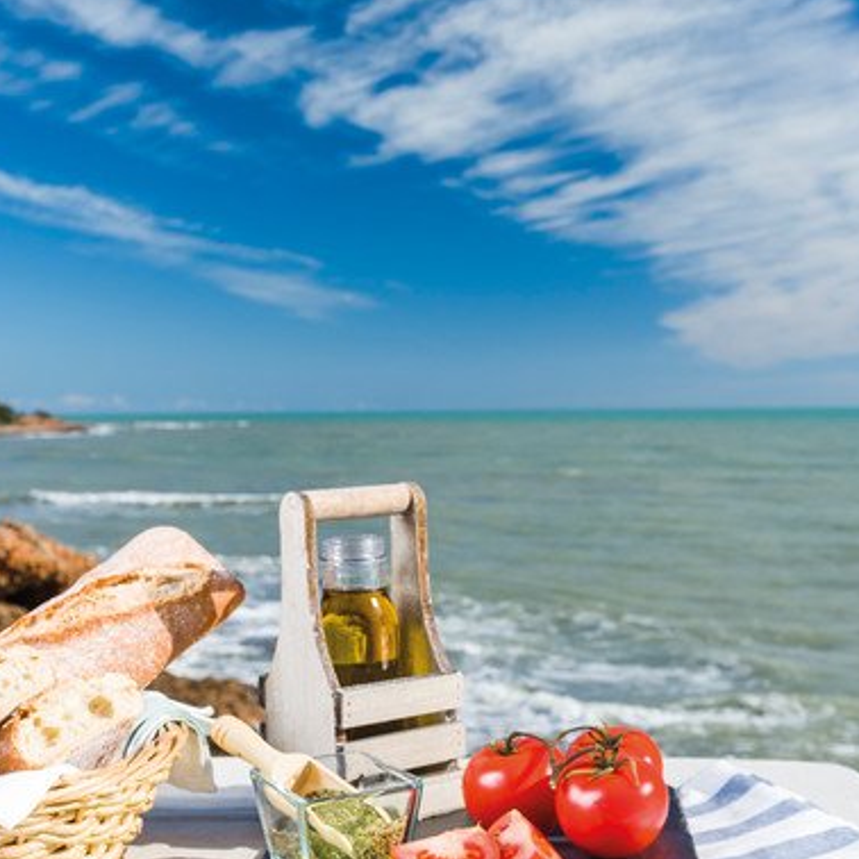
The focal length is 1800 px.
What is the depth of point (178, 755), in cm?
106.6
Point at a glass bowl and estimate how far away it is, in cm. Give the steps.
Position in the image: (339, 828)
Endpoints: (269, 851), (417, 803)
Size in pixels = √((417 − 269)² + (851 − 803)²) = 156 px
Actual size ≈ 8.8 cm
Depth = focal length × actual size ÷ size in pixels = 1800 × 8.8 ÷ 156 = 101.5 cm
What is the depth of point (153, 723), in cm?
102.5
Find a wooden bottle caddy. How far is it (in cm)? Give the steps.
Position in the image: (385, 703)
Endpoints: (326, 489), (426, 816)
Size in pixels = √((426 − 326)² + (816 − 489)²) = 342 px
Actual size ≈ 22.8 cm
Depth = focal length × actual size ÷ size in pixels = 1800 × 22.8 ÷ 342 = 120.0 cm
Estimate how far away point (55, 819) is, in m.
0.96
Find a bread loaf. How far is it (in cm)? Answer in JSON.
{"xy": [62, 723], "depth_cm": 102.2}
